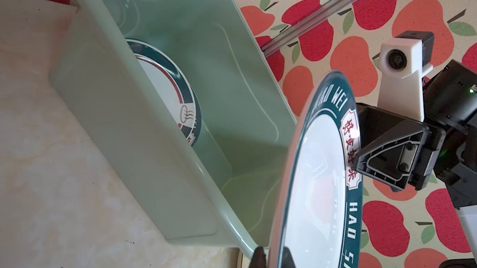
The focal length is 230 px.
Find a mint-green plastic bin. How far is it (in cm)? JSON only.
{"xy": [205, 190], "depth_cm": 24.2}
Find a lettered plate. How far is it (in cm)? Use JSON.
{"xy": [166, 76], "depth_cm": 42.6}
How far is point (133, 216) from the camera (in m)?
0.350
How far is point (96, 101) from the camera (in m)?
0.287
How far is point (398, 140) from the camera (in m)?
0.221
